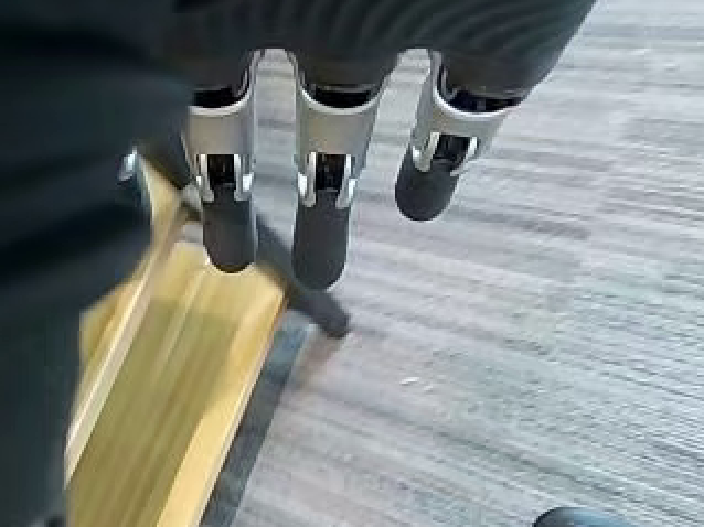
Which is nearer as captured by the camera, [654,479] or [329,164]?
[329,164]

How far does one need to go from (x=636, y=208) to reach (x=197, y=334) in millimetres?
399

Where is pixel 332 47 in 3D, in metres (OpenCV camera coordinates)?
(-0.002, -0.023, 0.073)

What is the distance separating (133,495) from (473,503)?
0.285 metres

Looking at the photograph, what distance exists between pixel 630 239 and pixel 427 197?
1.589 feet

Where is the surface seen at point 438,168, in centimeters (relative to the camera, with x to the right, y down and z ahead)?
(2.0, -2.2, 16.1)

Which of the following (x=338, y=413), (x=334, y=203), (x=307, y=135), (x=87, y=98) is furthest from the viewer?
(x=338, y=413)

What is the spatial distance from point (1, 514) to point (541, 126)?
670mm

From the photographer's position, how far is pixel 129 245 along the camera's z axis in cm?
5.9

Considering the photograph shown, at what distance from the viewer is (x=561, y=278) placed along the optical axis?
0.613 meters

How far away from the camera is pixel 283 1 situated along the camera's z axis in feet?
0.210

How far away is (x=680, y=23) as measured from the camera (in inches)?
26.47

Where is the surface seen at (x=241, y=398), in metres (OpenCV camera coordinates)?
(-0.094, 0.114, 0.554)

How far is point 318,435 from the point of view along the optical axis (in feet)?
2.058

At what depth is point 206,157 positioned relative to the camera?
0.142 meters

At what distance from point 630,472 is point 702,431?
0.203 feet

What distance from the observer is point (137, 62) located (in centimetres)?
5.0

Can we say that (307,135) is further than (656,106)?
No

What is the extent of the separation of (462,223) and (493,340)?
4.73 inches

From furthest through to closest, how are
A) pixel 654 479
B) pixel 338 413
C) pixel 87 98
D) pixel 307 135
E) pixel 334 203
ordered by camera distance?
1. pixel 338 413
2. pixel 654 479
3. pixel 334 203
4. pixel 307 135
5. pixel 87 98

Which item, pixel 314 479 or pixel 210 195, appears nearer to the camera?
pixel 210 195

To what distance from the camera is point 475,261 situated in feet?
2.106

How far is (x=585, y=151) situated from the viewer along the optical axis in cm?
65.1
